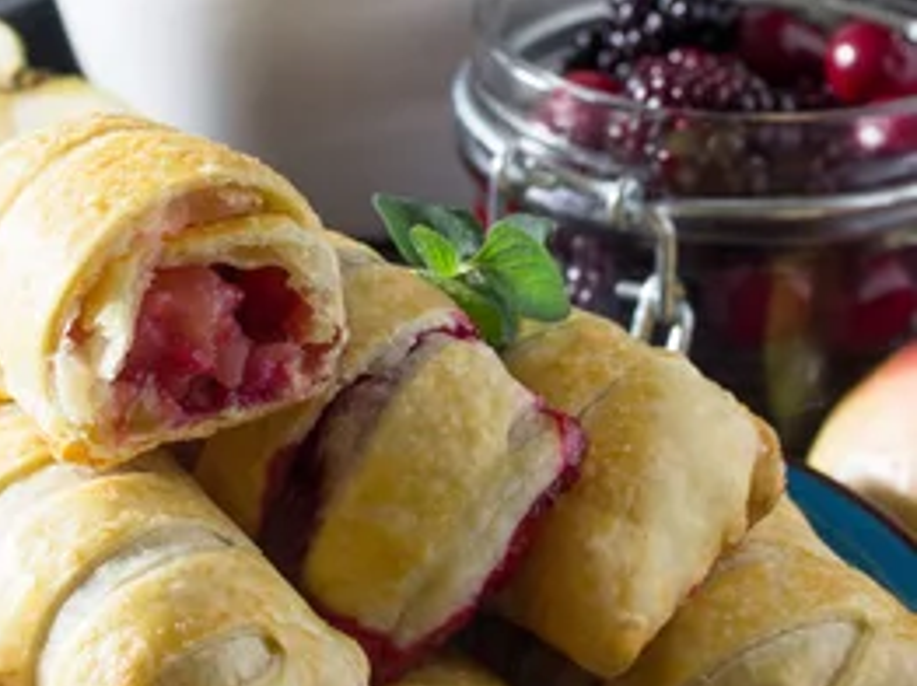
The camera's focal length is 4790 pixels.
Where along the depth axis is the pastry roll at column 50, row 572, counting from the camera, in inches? 24.7
